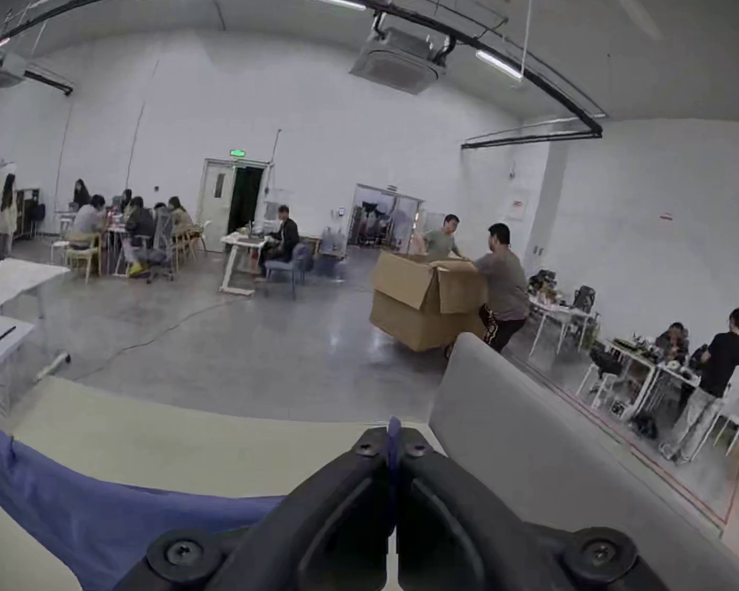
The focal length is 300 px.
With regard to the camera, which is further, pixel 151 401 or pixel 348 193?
pixel 348 193

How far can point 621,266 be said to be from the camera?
470.7 cm

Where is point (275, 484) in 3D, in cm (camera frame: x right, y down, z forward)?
(-33.2, 63.8, 85.3)

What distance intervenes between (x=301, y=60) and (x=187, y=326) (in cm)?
621.4

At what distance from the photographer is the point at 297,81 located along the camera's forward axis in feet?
17.984

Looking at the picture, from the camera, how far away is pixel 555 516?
21.58 inches

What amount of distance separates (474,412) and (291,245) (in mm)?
4229

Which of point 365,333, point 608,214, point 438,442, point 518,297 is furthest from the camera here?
point 608,214

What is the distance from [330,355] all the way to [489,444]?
2.236 meters

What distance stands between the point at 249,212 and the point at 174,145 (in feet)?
8.024

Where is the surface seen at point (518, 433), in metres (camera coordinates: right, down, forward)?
(0.455, 0.428, 0.774)

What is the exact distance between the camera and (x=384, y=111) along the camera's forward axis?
243.38 inches

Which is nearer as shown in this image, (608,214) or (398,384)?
(398,384)

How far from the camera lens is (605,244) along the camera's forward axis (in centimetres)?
510.9

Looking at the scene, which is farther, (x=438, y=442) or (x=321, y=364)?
(x=321, y=364)

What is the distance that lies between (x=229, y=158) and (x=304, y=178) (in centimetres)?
179.1

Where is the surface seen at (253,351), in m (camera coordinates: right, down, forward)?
(-1.102, 0.526, 2.662)

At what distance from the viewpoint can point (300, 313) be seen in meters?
3.924

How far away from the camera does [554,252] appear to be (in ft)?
21.788

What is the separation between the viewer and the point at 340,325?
12.447 feet

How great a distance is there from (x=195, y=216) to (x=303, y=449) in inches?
256.44

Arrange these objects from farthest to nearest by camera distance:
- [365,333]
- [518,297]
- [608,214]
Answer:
[608,214] → [365,333] → [518,297]

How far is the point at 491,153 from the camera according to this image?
7104mm
